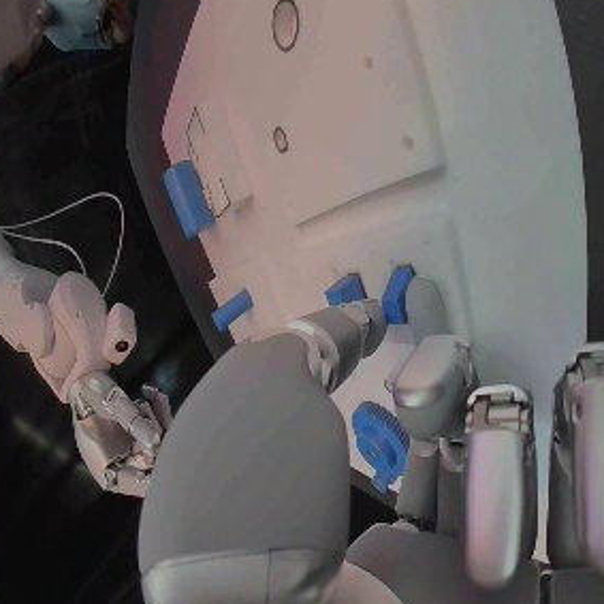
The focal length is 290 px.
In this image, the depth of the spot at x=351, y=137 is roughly 0.129 meters.
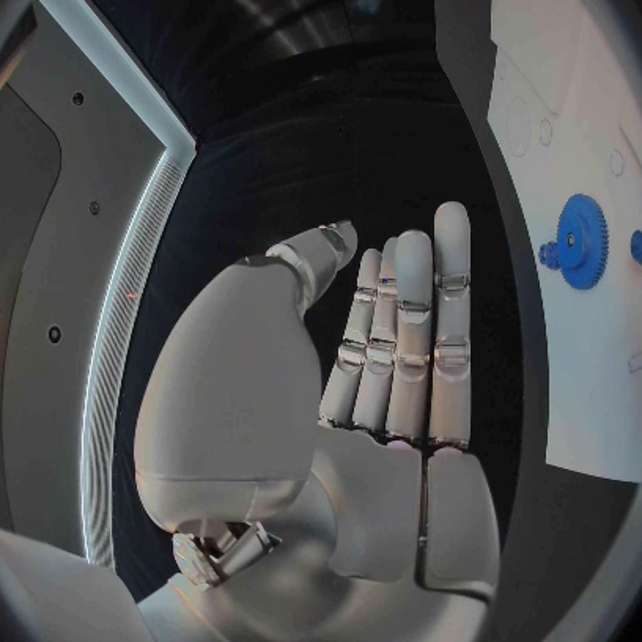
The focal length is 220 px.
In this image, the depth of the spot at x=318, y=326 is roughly 0.730 meters.
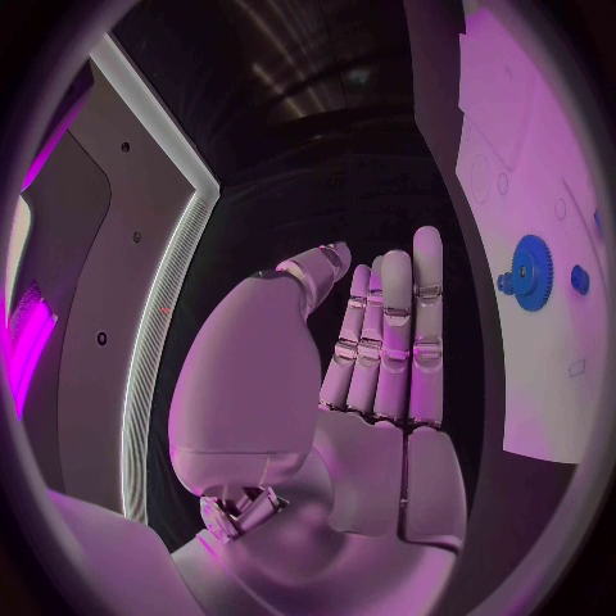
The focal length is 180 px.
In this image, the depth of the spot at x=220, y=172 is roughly 1.475 meters.
